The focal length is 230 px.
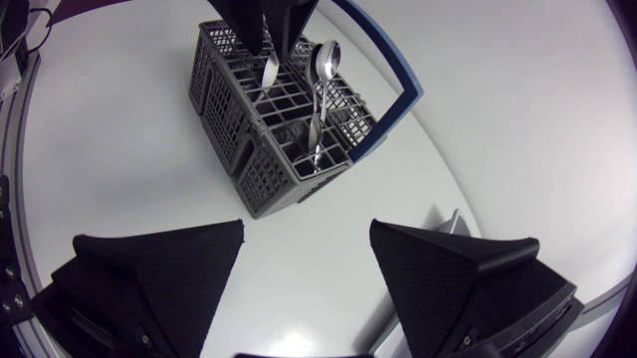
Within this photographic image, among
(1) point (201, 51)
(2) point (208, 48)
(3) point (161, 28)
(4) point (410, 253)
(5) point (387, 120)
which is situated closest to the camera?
(4) point (410, 253)

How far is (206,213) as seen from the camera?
0.232 meters

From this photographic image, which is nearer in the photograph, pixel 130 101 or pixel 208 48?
pixel 208 48

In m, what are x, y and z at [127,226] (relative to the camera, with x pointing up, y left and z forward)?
(-0.062, 0.193, 0.177)

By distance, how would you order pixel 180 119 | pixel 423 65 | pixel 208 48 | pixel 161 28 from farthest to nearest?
pixel 423 65 → pixel 161 28 → pixel 180 119 → pixel 208 48

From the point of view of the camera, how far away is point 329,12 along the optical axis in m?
0.704

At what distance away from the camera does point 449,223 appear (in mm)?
396

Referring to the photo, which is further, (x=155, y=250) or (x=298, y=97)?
(x=298, y=97)

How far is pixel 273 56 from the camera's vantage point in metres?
0.178

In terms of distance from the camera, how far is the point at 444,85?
0.545m

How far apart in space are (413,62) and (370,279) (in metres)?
0.610

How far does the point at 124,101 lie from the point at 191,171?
152mm

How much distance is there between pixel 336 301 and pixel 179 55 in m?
0.454

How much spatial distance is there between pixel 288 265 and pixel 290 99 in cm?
18.5

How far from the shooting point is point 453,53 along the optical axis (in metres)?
0.485

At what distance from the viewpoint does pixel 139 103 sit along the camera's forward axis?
0.240m

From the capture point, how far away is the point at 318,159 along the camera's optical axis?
0.609 ft

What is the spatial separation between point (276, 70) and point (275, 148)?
7.5 cm

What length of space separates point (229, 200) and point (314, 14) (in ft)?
2.385

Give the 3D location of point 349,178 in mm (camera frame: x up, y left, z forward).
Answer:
(-18, -66, 367)

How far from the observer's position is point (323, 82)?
0.206 metres

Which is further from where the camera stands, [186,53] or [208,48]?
[186,53]

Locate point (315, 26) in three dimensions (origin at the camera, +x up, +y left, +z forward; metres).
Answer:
(0.443, -0.018, 0.611)
